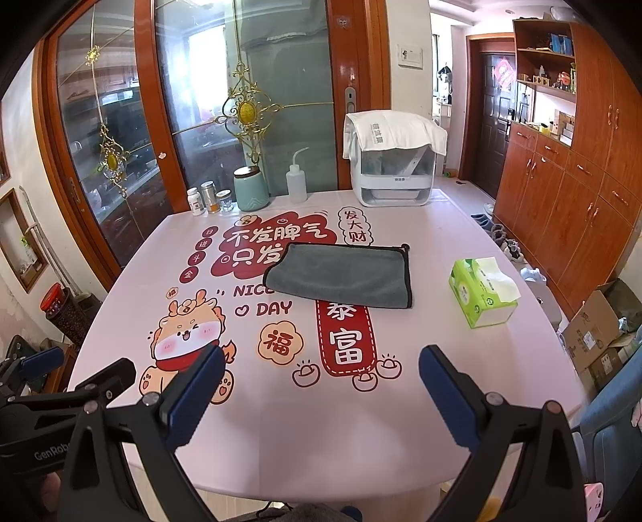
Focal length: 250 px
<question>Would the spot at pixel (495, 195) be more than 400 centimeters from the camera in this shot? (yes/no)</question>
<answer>no</answer>
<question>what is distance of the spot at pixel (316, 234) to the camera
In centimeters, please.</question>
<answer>About 65.1 centimeters.</answer>
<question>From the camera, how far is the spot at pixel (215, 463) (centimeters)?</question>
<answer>Maybe 25.6 centimeters.</answer>
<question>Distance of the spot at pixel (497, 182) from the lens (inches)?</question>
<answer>It's roughly 88.4 inches from the lens.</answer>
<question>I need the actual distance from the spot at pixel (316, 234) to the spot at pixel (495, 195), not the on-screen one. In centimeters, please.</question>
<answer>They're about 285.6 centimeters apart.</answer>
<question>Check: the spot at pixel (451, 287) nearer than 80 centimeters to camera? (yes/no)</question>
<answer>yes</answer>
